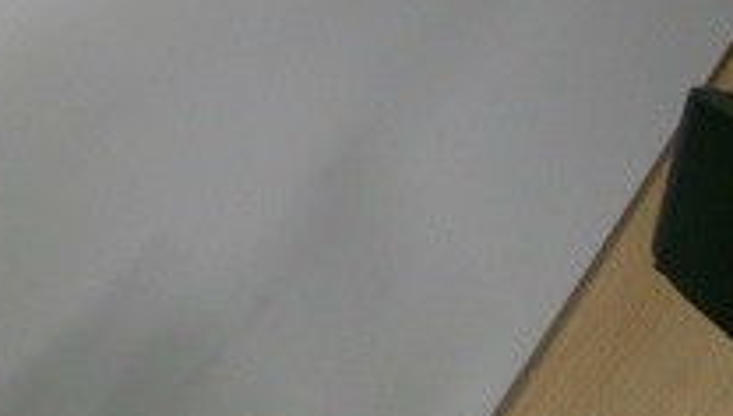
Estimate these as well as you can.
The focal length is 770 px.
Query: Camera distance of point 505,347? (Unit: cm) Answer in JSON.
Result: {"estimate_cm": 15.9}
Query: How far does the camera sit from point 533,382? (Unit: cm) Answer in JSON.
Result: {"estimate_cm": 17.5}
Query: Quick check: how far is point 86,375 from point 505,347? (Unit: cm) Answer in JSON.
Result: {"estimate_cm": 8.0}
Query: For this photo, is point 103,216 or point 688,40 closer to the camera? Answer in JSON.
Result: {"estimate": "point 103,216"}
Query: Give the depth of point 44,68 relative to the camera. (Unit: cm) Answer in JSON.
Result: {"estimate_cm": 15.8}
Query: From the camera, how far is point 185,33? (Unit: cm) Answer in JSON.
Result: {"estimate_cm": 17.4}
Query: how far away is point 533,382 from point 103,216
(Unit: cm) Answer in JSON.
Result: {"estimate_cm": 9.8}
